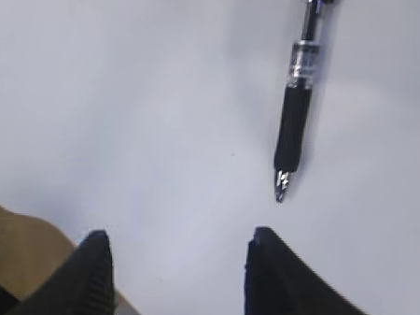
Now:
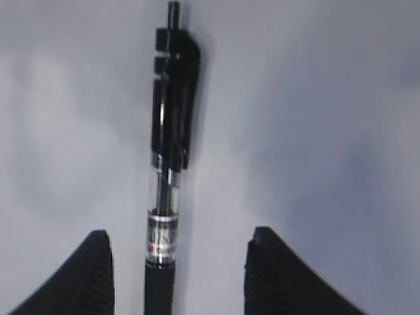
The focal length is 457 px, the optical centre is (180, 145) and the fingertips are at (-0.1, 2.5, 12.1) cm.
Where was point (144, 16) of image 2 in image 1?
out of view
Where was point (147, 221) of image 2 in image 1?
[293, 46]
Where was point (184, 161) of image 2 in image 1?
out of view
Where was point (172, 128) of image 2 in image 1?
out of view
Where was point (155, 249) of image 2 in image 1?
[295, 70]
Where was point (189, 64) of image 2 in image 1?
out of view
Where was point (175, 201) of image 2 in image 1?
[320, 30]
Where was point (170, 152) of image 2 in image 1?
out of view
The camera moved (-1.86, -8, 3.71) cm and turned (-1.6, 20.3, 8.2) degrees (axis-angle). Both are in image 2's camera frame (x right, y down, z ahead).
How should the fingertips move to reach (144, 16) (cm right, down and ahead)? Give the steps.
In image 1: out of view, so can't triangulate
Depth ~ 16.7 cm
Right of the camera = (x - centre x) * depth / focal length = (144 - 180) * 16.7 / 457 = -1.3 cm
Down from the camera = (y - centre y) * depth / focal length = (16 - 145) * 16.7 / 457 = -4.7 cm
Offset = (right, down, depth) - fingertips = (-1.3, -4.7, 16.7) - (-0.1, 2.5, 12.1) = (-1.2, -7.2, 4.6) cm
Is that point where the fingertips would close? no
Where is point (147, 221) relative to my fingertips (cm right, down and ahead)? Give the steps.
In image 1: (293, 46)
Lens distortion: small
Corrected for the turn = (293, 46) rotated by (1.6, -20.3, -8.2) degrees = (113, 31)
Parallax in y = 31 - 221 = -190 px
Pixels from centre = 31 - 145 = -114 px
Depth = (focal length * move down - pixels from centre * move ahead) / parallax = (457 * (-8) - (-114) * 3.71) / (-190) = (-3656 - (-422.94)) / (-190) = -3233.06 / (-190) = 17.0 cm
Right of the camera = (x - centre x) * depth / focal length = (147 - 180) * 17.0 / 457 = -1.2 cm
Down from the camera = (y - centre y) * depth / focal length = (221 - 145) * 17.0 / 457 = 2.8 cm
Offset = (right, down, depth) - fingertips = (-1.2, 2.8, 17.0) - (-0.1, 2.5, 12.1) = (-1.1, 0.3, 4.9) cm
Is that point where the fingertips would close? no
